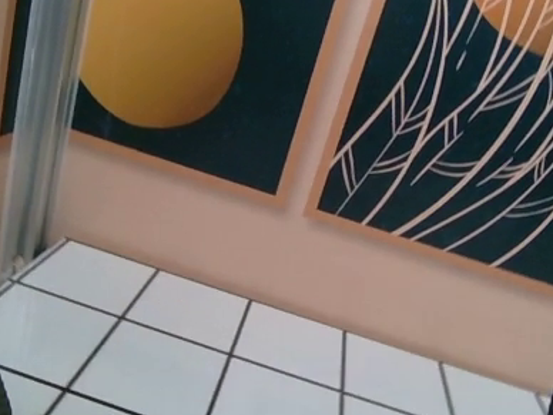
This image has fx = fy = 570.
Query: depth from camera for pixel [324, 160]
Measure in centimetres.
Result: roughly 52.8 cm
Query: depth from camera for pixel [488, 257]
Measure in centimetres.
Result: roughly 53.6 cm
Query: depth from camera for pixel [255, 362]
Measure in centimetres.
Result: roughly 48.6 cm
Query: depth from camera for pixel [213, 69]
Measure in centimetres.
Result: roughly 51.6 cm
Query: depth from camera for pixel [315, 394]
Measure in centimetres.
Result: roughly 46.9 cm
